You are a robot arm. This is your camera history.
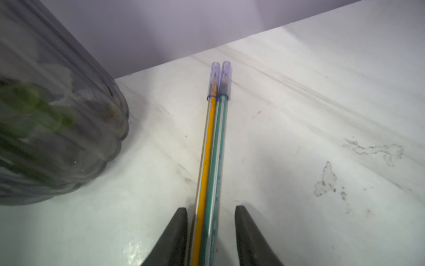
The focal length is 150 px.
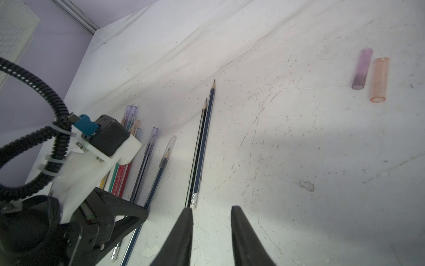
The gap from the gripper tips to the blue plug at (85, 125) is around 14cm.
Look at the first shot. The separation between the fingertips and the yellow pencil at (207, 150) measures 4cm.
